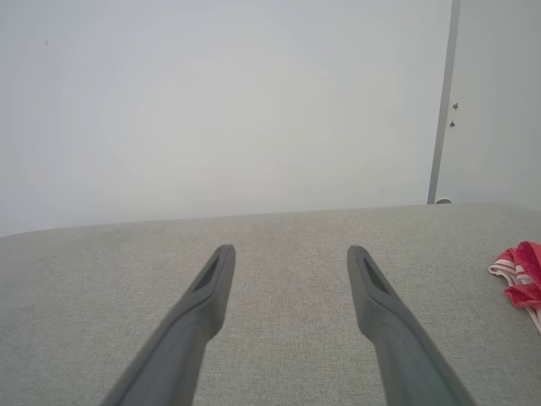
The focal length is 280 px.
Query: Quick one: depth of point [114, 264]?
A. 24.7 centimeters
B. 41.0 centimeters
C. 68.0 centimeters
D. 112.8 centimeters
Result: B.
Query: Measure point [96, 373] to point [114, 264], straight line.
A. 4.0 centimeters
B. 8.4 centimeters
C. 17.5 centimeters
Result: C.
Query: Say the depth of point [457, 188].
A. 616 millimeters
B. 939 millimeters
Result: A.
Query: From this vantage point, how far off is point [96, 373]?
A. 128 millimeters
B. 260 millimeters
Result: B.
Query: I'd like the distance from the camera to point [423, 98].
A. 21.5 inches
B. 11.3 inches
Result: A.
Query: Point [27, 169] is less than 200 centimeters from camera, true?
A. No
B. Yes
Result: B.
